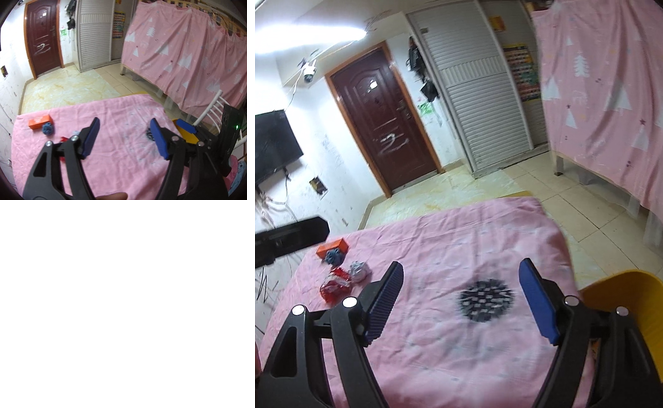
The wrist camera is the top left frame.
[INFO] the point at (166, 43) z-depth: 104 cm.
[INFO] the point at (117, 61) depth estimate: 229 cm.
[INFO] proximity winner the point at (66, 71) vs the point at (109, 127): The point at (109, 127).
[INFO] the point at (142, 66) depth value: 141 cm.
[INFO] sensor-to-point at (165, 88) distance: 121 cm.
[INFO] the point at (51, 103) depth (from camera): 117 cm.
